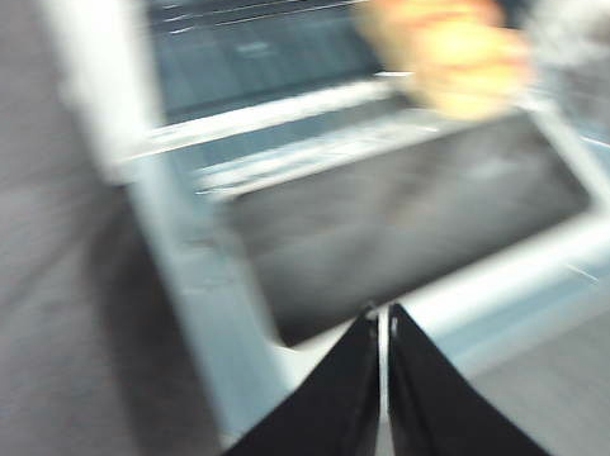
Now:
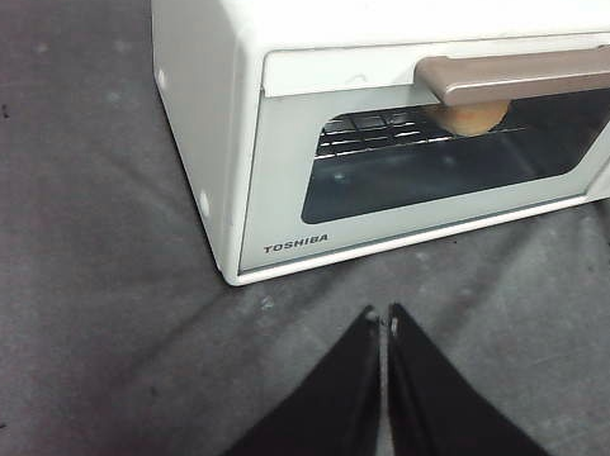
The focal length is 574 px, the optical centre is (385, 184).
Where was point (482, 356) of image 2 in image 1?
[426, 248]
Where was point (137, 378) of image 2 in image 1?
[31, 289]
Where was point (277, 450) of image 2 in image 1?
on the gripper
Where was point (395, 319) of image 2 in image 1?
on the gripper
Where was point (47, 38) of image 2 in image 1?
out of view
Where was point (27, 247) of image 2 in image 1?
out of view
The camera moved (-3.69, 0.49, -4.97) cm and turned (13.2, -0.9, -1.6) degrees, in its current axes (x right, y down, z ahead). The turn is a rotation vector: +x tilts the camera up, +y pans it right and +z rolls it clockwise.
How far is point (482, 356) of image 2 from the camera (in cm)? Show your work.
Match in image 1: (426, 248)
Lens distortion: small
With the camera's turn undone = (426, 248) rotated by (-13.2, 0.9, 1.6) degrees = (434, 389)
Parallax in x = 434 − 482 = -48 px
Pixels from centre = 434 − 385 = 49 px
Depth = (focal length × move right − pixels from centre × move ahead) ÷ parallax = (574 × (-3.69) − 49 × (-4.97)) ÷ (-48) = (-2118.06 − (-243.53)) ÷ (-48) = -1874.53 ÷ (-48) = 39.1 cm
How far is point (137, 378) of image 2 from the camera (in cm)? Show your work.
Match in image 1: (31, 289)
Lens distortion: small
With the camera's turn undone = (31, 289) rotated by (-13.2, 0.9, 1.6) degrees = (14, 422)
Parallax in x = 14 − 137 = -123 px
Pixels from centre = 14 − 385 = -371 px
Depth = (focal length × move right − pixels from centre × move ahead) ÷ parallax = (574 × (-3.69) − (-371) × (-4.97)) ÷ (-123) = (-2118.06 − 1843.87) ÷ (-123) = -3961.93 ÷ (-123) = 32.2 cm
